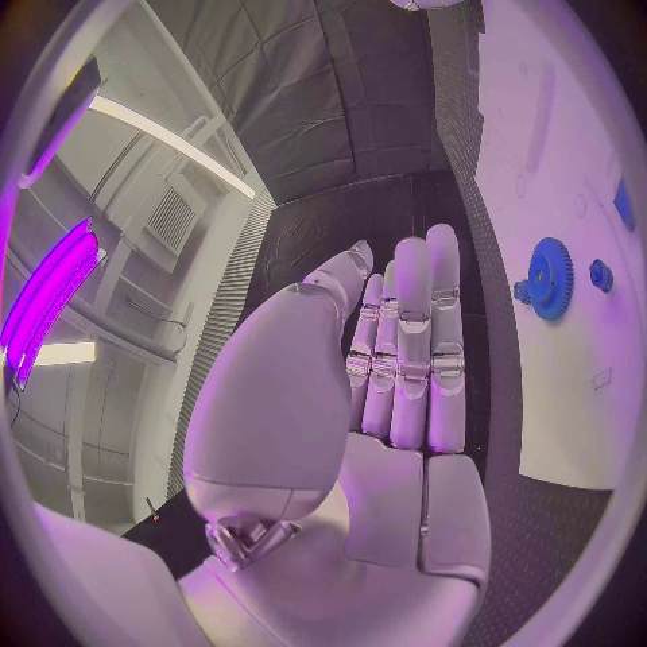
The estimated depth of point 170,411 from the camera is 43.8 inches.
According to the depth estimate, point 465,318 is 24.6 inches from the camera.
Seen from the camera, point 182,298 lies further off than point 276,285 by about 19.1 inches.
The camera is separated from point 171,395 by 46.3 inches.
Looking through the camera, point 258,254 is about 49.0 inches away.
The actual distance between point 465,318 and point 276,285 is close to 38.7 inches.
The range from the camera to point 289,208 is 49.5 inches.
